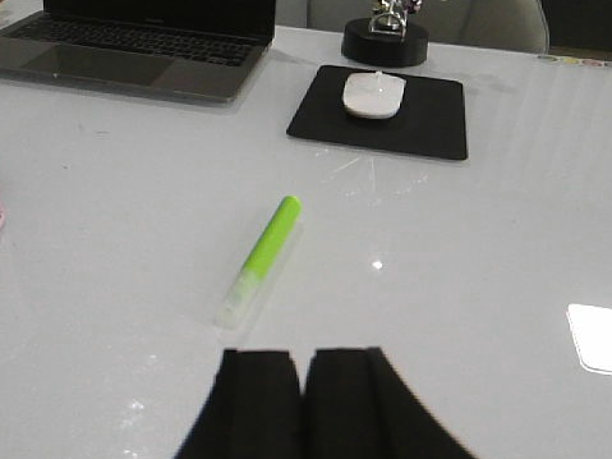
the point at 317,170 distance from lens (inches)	21
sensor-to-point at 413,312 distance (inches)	15
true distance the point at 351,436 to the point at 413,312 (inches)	12
